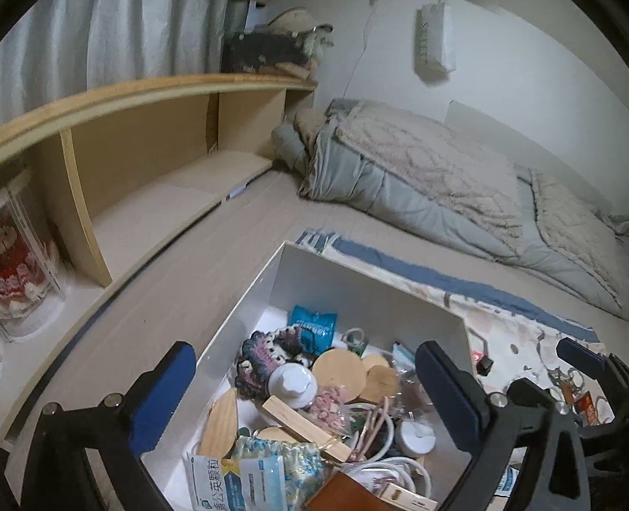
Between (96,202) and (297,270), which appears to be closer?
(297,270)

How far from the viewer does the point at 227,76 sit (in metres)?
0.428

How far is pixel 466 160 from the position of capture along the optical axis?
0.741 meters

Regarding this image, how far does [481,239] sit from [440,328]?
50.0 cm

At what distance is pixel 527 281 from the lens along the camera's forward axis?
24.90 inches

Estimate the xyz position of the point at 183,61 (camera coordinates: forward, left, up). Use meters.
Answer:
(0.589, 0.401, 0.626)

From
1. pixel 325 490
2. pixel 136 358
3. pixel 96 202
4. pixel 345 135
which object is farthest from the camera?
pixel 345 135

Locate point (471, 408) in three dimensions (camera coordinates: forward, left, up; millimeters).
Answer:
(62, -50, -47)

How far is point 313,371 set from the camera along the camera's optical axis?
0.277m

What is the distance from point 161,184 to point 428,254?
724mm

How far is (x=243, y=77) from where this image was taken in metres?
0.474

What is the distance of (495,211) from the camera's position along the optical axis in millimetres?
664

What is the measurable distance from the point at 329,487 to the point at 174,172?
2.633 ft

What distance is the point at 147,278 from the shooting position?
1.255 feet

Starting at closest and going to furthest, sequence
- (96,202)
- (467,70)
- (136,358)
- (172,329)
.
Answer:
(136,358) < (172,329) < (96,202) < (467,70)

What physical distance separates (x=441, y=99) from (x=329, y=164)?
65.7 cm

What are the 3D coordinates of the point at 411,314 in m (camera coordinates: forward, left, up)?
(0.322, -0.128, -0.075)

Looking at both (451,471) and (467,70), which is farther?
(467,70)

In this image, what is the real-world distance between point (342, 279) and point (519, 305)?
0.474 meters

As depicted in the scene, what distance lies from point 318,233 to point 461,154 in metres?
0.607

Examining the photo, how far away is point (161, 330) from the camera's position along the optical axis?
31.3cm

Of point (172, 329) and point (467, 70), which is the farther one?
point (467, 70)

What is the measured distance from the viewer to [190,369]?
95 millimetres
